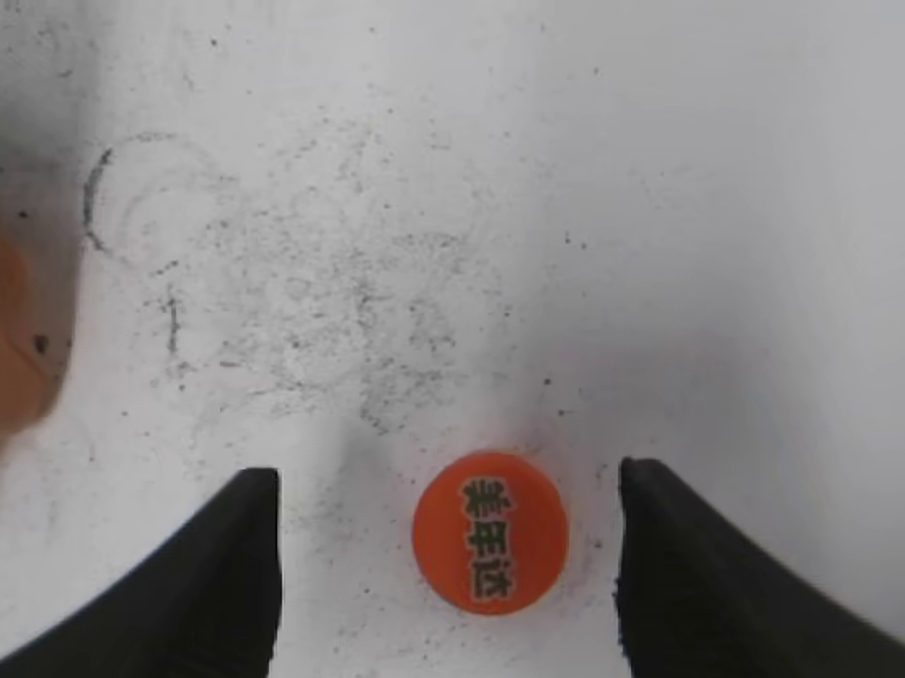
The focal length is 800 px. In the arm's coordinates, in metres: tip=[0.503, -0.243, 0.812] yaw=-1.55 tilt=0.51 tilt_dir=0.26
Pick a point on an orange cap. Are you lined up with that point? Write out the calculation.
Orange cap: at (488, 533)
Spot straight below the gripper: (465, 509)
Error right in the picture ≈ 0.004 m
Error up in the picture ≈ -0.004 m
Picture right, in the arm's axes = (cos(yaw), sin(yaw)) = (cos(-1.55), sin(-1.55)) = (0.021, -1.000)
Picture up, in the arm's axes = (-sin(yaw), cos(yaw)) = (1.000, 0.021)
Move = error right × picture right + error up × picture up = 0.004 × (0.021, -1.000) + (-0.004) × (1.000, 0.021) = (-0.004, -0.004) m
Goal = tip + move = (0.503, -0.243) + (-0.004, -0.004) = (0.499, -0.247) m
Length of the move = √((-0.004)² + (-0.004)²) = 0.006 m
Lined up (within 0.02 m)? 0.006 < 0.02, so yes
